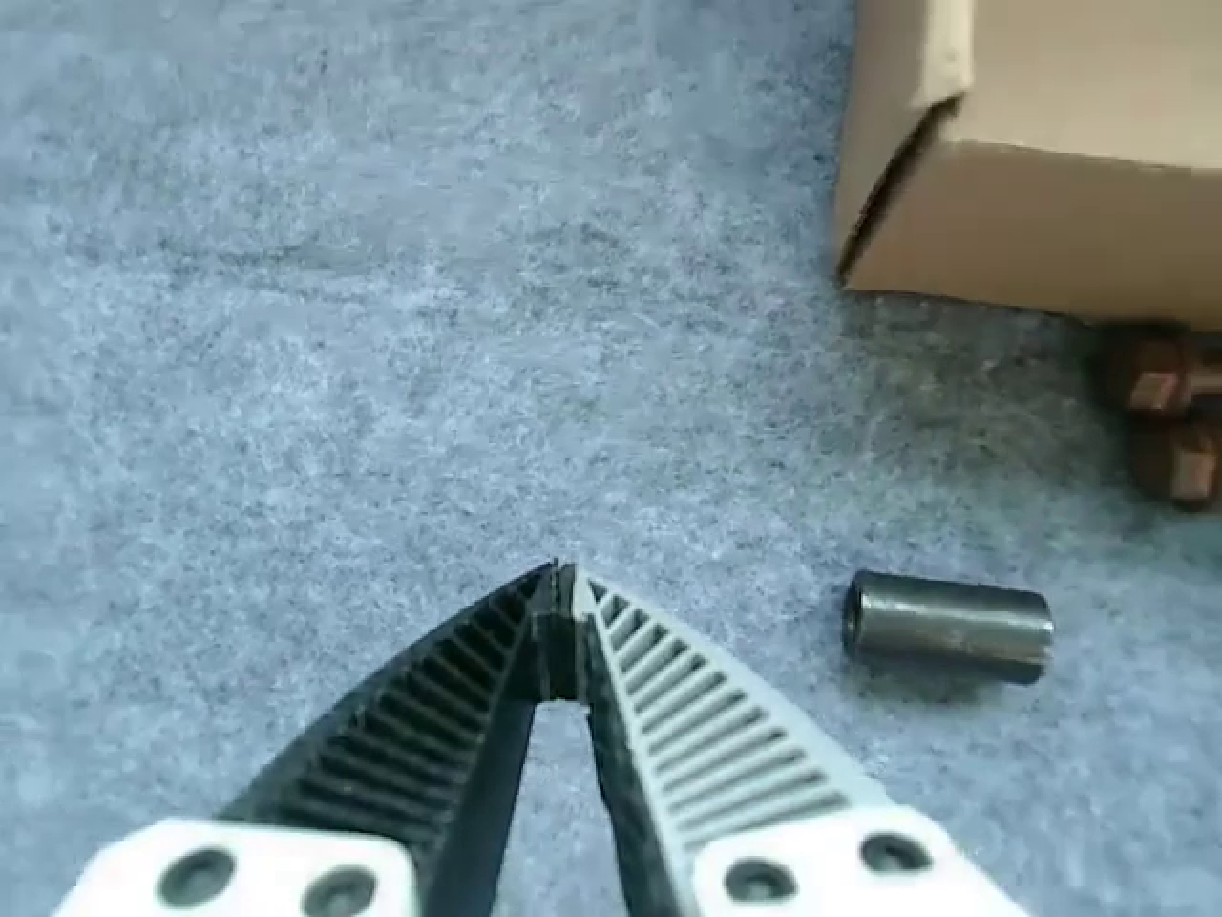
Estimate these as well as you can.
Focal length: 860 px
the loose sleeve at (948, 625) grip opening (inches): 0.6
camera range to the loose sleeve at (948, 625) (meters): 0.155
